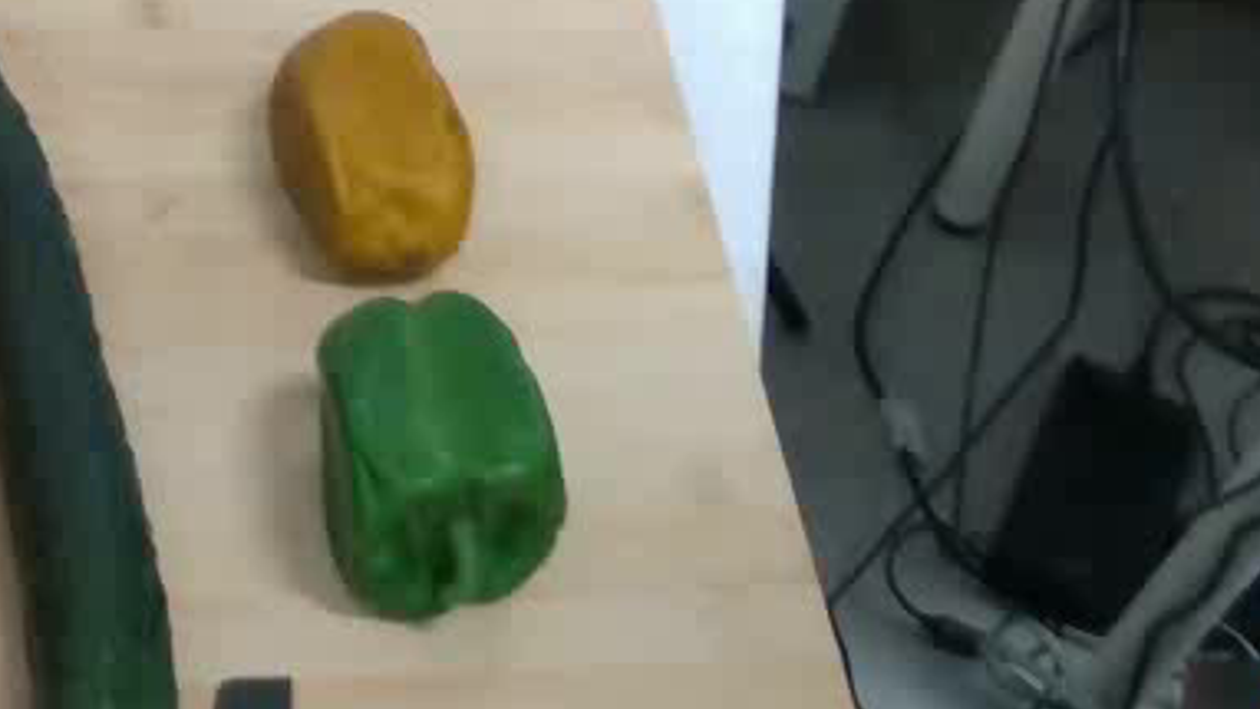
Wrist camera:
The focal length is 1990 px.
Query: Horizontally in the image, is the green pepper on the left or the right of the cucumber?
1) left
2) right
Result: 2
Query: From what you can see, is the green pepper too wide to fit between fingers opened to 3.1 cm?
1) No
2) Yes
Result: 2
